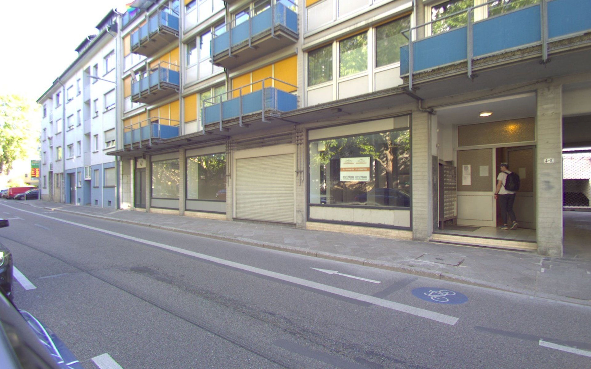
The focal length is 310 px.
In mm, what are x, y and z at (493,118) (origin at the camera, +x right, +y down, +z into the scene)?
(5898, -1831, 8958)

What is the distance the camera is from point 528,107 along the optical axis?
7.85 meters

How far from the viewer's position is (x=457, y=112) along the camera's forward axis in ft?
26.8

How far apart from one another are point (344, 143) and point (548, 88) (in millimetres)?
5669

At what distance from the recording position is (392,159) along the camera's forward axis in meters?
16.4

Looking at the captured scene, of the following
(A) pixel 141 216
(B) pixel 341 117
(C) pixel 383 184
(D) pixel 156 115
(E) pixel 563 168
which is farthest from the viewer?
(D) pixel 156 115

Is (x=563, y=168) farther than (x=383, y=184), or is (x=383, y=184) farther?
(x=383, y=184)

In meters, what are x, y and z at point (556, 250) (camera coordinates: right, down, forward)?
(5.27, 1.30, 6.09)

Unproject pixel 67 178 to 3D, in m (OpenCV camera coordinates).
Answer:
(-22.74, -0.51, 31.31)

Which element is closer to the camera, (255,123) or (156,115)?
(255,123)

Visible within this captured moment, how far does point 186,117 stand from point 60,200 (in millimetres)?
26512

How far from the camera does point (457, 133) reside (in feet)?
31.3

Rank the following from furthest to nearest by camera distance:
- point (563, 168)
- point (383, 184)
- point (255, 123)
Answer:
point (383, 184), point (255, 123), point (563, 168)

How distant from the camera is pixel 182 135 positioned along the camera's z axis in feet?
45.4

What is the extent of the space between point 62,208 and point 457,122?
30.5m

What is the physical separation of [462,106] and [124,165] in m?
20.8

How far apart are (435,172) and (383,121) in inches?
76.7

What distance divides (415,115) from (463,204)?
3.45 meters

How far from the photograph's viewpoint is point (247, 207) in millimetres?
12470

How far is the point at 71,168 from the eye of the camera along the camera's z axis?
29637 millimetres

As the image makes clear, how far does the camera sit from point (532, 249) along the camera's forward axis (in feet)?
21.5

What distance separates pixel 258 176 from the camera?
39.9 ft

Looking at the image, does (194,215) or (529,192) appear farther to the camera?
(194,215)
